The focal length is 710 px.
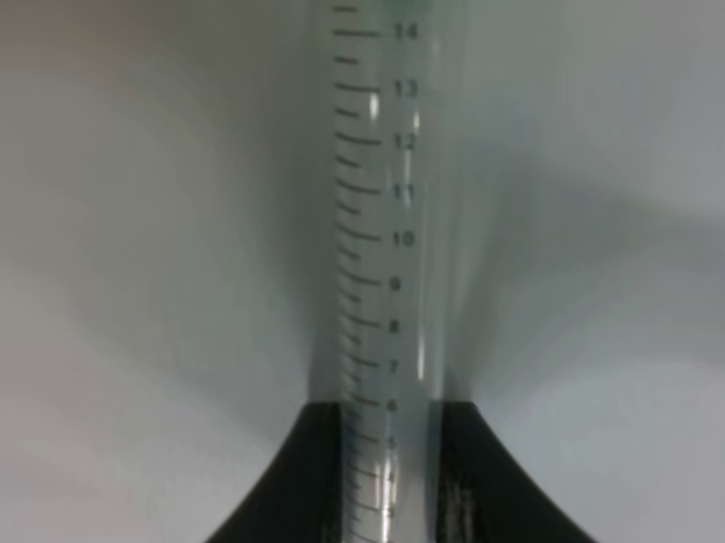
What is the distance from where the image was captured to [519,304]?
0.113 metres

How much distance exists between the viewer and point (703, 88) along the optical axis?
0.332ft

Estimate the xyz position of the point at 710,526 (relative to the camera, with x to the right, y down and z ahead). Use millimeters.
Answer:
(62, 45, 127)

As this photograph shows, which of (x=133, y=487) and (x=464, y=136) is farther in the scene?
(x=133, y=487)

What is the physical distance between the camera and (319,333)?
0.378 ft

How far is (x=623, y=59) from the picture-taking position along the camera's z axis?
0.329ft

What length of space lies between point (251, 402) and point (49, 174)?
48 millimetres

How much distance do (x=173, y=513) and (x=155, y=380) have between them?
2.7cm

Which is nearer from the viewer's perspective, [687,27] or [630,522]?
[687,27]

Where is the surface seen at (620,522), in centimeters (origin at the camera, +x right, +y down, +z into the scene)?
(4.6, 4.5, 12.7)

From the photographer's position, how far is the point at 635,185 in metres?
0.106

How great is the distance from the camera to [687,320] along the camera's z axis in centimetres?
11.3

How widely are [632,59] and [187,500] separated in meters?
0.102

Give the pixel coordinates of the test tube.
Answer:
(390, 228)

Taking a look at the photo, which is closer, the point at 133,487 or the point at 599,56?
the point at 599,56

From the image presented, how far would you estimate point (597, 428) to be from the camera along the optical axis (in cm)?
12.0

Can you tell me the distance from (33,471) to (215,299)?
48 millimetres

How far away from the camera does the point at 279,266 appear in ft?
0.367
